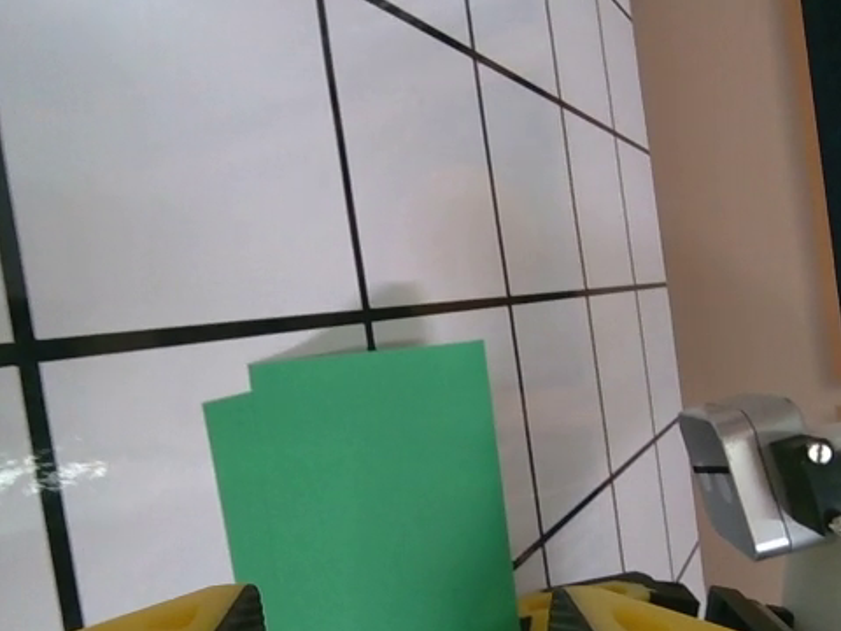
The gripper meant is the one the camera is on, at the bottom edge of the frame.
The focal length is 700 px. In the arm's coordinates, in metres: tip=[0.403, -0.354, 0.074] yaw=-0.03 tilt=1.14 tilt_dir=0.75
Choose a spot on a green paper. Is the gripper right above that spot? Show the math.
Green paper: at (358, 470)
Going straight down, the gripper lands at: (119, 592)
Error right in the picture ≈ 0.062 m
Error up in the picture ≈ 0.026 m
Picture right, in the arm's axes = (cos(yaw), sin(yaw)) = (cos(-0.03), sin(-0.03)) = (1.000, -0.030)
Picture up, in the arm's axes = (-sin(yaw), cos(yaw)) = (0.030, 1.000)
Move = error right × picture right + error up × picture up = 0.062 × (1.000, -0.030) + 0.026 × (0.030, 1.000) = (0.063, 0.024) m
New position = tip + move = (0.403, -0.354) + (0.063, 0.024) = (0.466, -0.330) m
Length of the move = √(0.063² + 0.024²) = 0.067 m
Lined up (within 0.02 m)? 0.067 ≥ 0.02, so no
